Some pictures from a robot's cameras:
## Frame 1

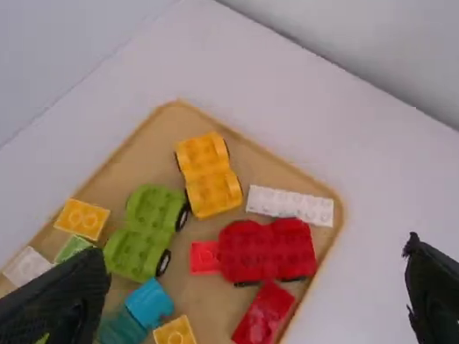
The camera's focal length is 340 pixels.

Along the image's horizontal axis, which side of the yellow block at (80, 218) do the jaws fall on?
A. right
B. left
A
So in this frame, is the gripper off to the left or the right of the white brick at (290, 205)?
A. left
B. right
A
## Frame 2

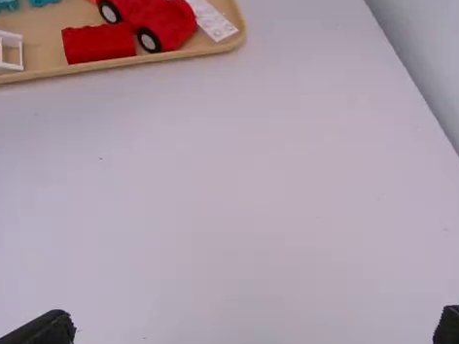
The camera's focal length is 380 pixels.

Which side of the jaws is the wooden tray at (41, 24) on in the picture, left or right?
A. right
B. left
B
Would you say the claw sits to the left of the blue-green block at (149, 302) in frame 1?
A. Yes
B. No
B
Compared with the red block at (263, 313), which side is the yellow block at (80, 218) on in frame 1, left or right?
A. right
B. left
B
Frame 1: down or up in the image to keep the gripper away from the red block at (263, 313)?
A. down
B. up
B
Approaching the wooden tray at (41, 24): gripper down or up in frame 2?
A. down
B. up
B
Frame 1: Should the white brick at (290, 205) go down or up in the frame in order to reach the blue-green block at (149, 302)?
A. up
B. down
B
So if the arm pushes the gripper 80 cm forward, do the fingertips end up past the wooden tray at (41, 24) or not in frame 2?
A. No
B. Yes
B
